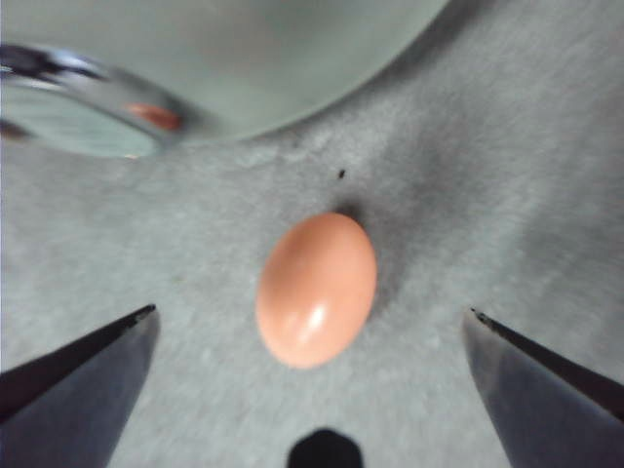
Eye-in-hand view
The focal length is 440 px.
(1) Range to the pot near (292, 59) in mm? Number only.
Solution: 109
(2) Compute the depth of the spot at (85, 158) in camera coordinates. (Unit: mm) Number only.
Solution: 207
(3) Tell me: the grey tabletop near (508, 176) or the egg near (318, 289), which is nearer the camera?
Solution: egg
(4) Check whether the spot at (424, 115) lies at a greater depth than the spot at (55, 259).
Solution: nope
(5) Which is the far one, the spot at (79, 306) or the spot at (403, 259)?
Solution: spot at (79, 306)
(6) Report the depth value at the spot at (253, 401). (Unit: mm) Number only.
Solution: 190
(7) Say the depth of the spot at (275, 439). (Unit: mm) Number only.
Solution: 188
